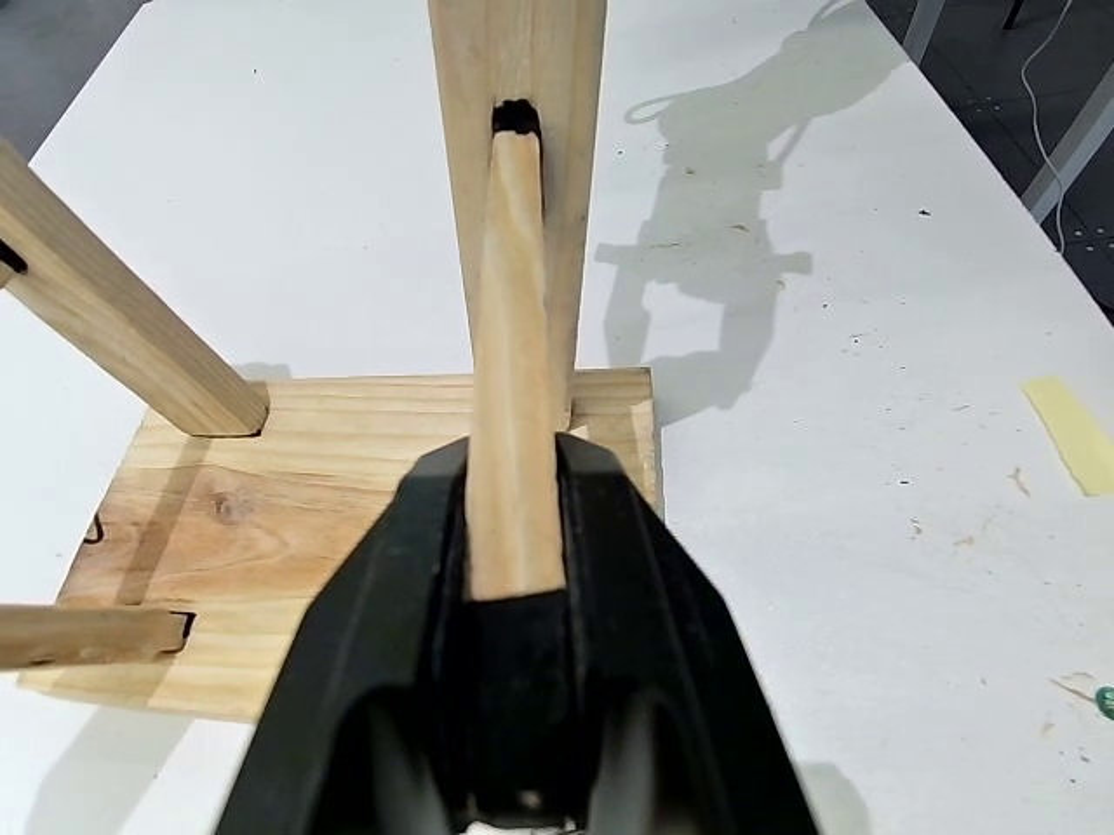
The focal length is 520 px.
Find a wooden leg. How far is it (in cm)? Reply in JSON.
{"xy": [75, 286], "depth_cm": 16.9}
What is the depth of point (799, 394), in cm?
22.9
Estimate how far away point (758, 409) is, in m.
0.228
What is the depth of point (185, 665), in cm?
18.9
